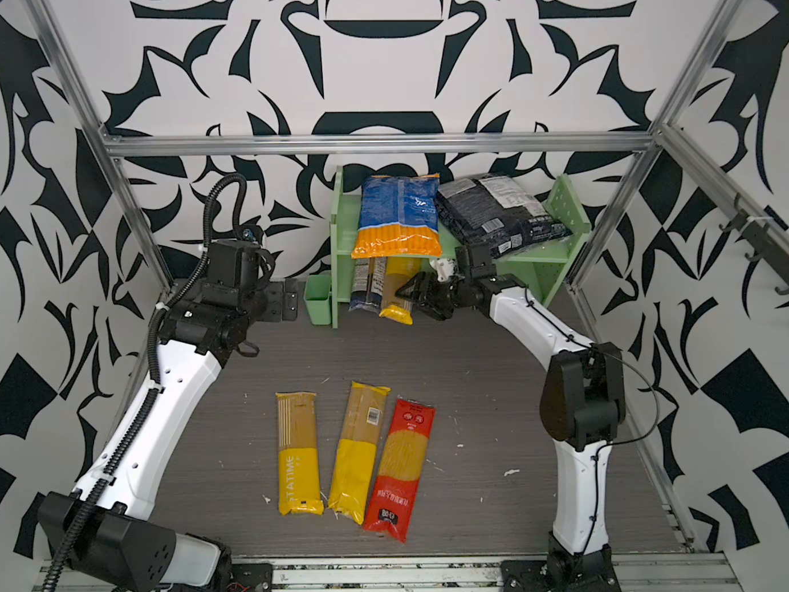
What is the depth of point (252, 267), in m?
0.56
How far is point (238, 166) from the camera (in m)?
1.01
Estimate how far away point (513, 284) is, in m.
0.73
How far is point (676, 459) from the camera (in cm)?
89.9
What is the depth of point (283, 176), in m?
1.03
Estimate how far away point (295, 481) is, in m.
0.85
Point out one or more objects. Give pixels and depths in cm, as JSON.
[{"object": "red spaghetti pack", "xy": [393, 499], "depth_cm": 82.1}]
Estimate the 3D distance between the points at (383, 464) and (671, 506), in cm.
58.1
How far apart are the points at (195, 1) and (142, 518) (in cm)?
83.8
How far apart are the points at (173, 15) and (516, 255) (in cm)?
77.6
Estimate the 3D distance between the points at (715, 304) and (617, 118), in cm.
44.0
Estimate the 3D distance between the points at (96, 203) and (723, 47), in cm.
130.4
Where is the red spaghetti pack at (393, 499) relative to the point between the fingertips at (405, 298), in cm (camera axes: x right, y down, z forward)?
-4.1, 39.0, -15.3
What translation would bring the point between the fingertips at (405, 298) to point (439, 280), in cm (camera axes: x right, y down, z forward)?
6.2, -3.2, -7.6
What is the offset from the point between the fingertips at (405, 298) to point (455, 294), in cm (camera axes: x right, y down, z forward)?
8.5, -0.2, -11.7
